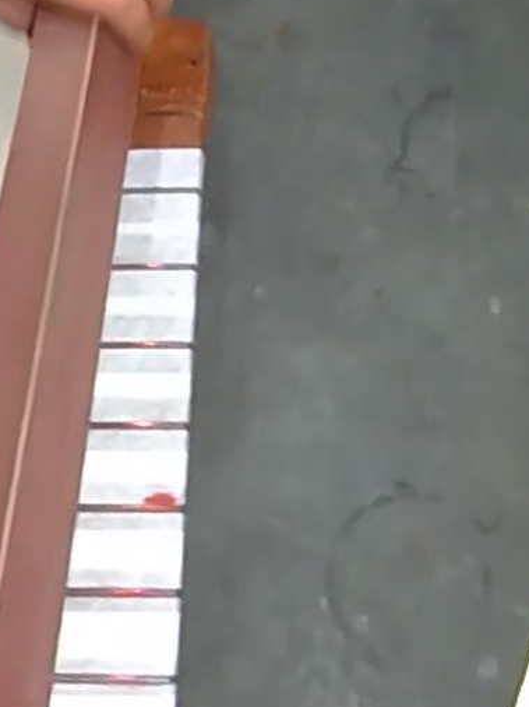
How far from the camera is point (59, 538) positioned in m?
0.300

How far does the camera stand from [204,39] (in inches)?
14.42

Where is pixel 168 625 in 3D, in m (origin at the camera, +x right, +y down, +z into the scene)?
(-0.032, 0.090, 0.300)

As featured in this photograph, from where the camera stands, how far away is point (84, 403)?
0.317 m

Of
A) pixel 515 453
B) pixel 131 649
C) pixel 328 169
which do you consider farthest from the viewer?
pixel 328 169

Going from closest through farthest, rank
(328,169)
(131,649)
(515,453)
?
(131,649)
(515,453)
(328,169)

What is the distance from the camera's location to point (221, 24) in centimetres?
39.0

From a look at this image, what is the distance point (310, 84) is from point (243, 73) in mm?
34

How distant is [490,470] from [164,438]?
12.9cm

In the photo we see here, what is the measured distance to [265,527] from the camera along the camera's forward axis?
13.07 inches

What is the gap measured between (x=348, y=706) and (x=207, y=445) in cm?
10.5

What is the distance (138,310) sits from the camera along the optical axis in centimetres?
32.8

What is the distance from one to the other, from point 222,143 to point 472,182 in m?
0.117

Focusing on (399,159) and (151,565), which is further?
(399,159)

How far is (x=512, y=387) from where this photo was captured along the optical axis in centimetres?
33.9

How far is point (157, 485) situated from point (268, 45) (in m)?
0.218

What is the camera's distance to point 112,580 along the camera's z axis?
305mm

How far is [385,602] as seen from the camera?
12.64 inches

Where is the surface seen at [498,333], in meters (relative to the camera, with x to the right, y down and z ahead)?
(0.099, -0.010, 0.344)

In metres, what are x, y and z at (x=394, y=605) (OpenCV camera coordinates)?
(0.048, 0.090, 0.321)

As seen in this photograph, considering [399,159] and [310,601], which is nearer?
[310,601]

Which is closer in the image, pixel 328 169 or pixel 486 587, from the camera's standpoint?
pixel 486 587

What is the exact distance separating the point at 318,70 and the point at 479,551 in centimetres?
22.7
